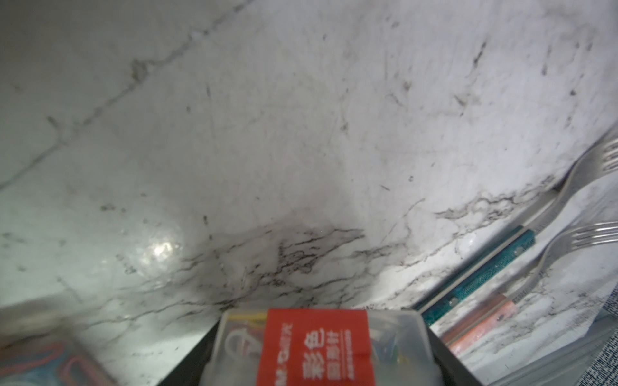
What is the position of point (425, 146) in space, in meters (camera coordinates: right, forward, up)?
(0.043, 0.085, 0.019)

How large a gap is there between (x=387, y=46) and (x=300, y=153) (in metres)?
0.040

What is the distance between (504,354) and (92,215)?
31.6 cm

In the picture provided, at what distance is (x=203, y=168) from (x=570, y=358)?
1.546ft

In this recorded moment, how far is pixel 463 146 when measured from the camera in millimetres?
90

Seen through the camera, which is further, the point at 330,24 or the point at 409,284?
the point at 409,284

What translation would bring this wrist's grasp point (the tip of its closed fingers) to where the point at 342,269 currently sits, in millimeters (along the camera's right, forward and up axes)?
(12, 4, 19)

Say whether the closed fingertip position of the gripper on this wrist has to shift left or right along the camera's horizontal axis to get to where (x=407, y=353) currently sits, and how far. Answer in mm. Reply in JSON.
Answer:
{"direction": "right", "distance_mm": 27}

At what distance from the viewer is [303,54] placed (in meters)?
0.060

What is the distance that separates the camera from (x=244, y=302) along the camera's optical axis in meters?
0.090

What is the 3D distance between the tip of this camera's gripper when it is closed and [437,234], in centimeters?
7.0

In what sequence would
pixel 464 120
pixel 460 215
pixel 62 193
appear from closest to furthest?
pixel 62 193, pixel 464 120, pixel 460 215

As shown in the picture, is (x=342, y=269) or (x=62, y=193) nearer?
(x=62, y=193)

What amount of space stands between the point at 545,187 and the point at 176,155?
0.176m

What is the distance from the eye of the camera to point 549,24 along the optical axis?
7.9 centimetres

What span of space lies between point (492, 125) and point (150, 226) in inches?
5.22

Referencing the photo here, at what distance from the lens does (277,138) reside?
6.8 centimetres

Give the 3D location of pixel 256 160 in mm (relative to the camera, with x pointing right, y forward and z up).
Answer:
(-19, 68, 11)

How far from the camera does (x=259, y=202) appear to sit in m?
0.074

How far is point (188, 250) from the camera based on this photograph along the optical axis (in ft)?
0.241

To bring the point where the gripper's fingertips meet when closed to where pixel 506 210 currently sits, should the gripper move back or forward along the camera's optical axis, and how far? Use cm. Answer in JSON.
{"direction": "forward", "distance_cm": 2.2}

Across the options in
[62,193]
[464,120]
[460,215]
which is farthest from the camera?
[460,215]

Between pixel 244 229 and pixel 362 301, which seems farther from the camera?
pixel 362 301

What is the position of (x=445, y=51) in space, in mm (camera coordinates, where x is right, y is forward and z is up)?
(43, 72, 45)

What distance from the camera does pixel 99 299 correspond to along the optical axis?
0.233ft

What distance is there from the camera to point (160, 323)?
3.21 inches

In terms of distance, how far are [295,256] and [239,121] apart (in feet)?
0.170
